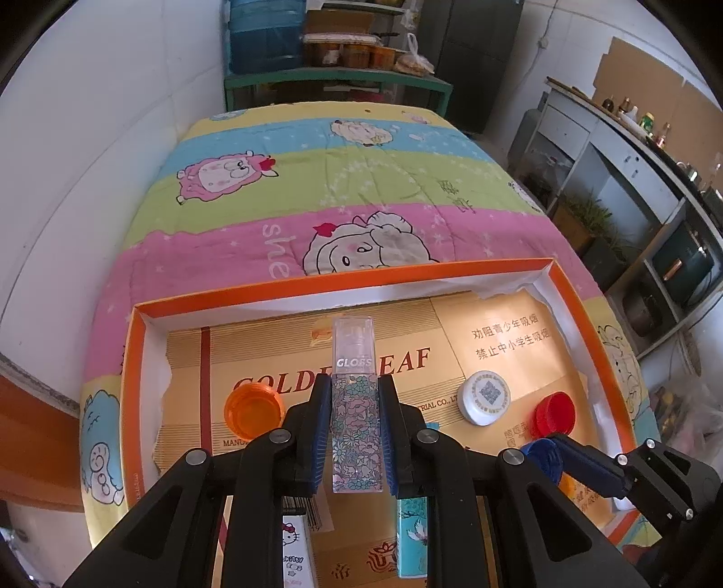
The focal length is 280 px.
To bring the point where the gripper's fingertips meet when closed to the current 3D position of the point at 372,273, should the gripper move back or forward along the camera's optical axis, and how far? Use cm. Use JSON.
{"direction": "forward", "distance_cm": 2.4}

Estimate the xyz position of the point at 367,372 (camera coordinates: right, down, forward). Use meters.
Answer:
(0.005, 0.027, 0.118)

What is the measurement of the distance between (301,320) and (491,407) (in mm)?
120

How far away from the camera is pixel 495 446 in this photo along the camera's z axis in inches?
5.15

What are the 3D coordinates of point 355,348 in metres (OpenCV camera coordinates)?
(0.000, 0.017, 0.125)

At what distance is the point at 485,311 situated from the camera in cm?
18.5

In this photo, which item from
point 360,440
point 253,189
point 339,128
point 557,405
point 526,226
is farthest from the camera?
point 339,128

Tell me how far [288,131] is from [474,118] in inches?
83.50

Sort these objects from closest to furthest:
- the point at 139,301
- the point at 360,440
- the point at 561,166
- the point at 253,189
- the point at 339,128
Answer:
the point at 360,440
the point at 139,301
the point at 253,189
the point at 339,128
the point at 561,166

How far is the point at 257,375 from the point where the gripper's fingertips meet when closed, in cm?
5.5

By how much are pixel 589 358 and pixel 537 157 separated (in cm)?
150.1

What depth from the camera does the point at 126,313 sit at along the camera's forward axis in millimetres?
154

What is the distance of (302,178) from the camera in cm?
25.6

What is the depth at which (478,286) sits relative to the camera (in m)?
0.189

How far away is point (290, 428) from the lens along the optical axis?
8.6 centimetres

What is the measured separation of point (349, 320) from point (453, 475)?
0.087 m

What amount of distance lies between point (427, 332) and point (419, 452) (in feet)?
0.340

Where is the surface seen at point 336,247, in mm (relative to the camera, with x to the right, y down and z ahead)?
(-15, -46, 204)

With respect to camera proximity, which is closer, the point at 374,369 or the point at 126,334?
the point at 374,369

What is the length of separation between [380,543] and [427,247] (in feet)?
0.675

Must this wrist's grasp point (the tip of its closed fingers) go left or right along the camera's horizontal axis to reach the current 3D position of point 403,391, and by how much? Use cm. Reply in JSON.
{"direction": "right", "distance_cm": 2.6}

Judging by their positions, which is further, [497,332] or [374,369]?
[497,332]

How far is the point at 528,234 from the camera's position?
0.257 m

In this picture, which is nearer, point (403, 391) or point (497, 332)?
point (403, 391)

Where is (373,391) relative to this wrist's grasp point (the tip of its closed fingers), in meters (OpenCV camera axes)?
(0.008, -0.001, -0.017)

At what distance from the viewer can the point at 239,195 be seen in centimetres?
23.4

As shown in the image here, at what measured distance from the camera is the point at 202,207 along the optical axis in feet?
0.725
